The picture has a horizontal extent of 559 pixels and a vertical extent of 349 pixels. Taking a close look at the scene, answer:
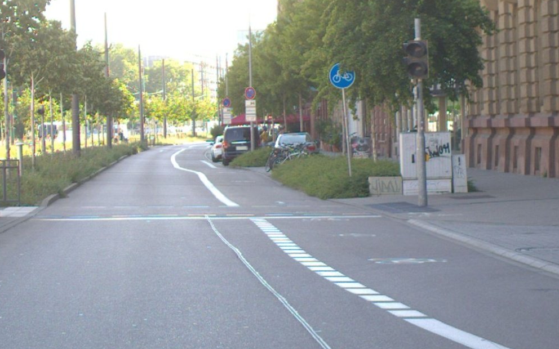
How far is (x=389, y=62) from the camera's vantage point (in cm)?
4468

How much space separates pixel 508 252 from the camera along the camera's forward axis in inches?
916

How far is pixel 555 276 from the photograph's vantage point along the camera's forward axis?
1971cm

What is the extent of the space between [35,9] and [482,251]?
24.5 metres

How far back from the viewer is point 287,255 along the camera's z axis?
22.7 metres

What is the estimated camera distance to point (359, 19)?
55.5 metres

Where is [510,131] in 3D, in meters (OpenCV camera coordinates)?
(7.17, -1.33, 60.39)

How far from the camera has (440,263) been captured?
21.5 metres

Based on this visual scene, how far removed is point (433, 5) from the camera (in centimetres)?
4565

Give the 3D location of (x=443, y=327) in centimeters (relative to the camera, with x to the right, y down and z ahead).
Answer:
(125, 116, 1479)

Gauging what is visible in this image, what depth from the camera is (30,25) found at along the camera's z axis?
45785mm

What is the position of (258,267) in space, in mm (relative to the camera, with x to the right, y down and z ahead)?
(-221, 992, 20797)

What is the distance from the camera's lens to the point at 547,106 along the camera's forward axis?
53720mm
